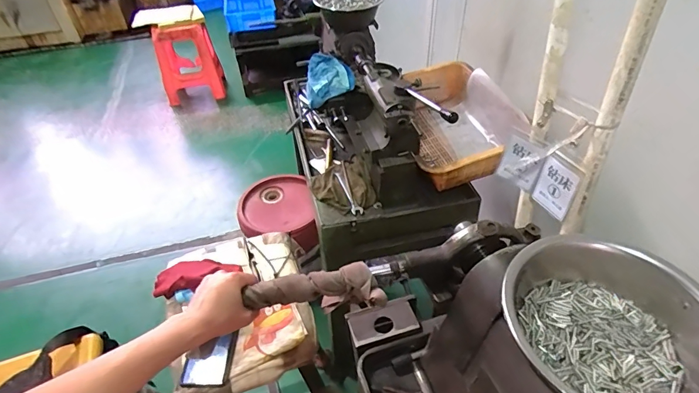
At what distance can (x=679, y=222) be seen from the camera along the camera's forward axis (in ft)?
2.44

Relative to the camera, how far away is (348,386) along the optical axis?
1.31 m

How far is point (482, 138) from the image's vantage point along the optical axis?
107.2 centimetres

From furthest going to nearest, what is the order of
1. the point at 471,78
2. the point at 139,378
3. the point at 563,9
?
the point at 471,78 > the point at 563,9 > the point at 139,378

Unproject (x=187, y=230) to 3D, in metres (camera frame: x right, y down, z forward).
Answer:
(-0.795, 0.169, 2.000)

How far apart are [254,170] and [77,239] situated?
0.90 metres

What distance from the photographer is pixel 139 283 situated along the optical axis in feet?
5.28

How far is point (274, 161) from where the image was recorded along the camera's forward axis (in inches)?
91.81

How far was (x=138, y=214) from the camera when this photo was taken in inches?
79.60

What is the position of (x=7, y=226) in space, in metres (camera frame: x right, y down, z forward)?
(-1.635, 0.142, 1.942)

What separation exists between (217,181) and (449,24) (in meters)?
1.37

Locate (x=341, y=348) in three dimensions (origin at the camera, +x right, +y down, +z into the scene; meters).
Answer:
(-0.027, 0.521, 1.392)

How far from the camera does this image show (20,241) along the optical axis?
1.89 meters

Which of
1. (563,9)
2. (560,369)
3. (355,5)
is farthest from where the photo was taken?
(355,5)

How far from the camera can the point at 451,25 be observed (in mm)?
1595

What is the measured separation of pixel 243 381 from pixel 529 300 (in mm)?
479

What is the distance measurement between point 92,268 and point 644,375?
1.90 meters

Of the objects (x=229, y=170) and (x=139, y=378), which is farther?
(x=229, y=170)

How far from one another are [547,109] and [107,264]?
5.891 feet

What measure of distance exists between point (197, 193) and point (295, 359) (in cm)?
160.8

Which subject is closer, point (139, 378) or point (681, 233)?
point (139, 378)

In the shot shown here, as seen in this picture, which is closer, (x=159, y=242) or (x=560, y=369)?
(x=560, y=369)

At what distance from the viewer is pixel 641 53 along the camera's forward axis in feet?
1.44
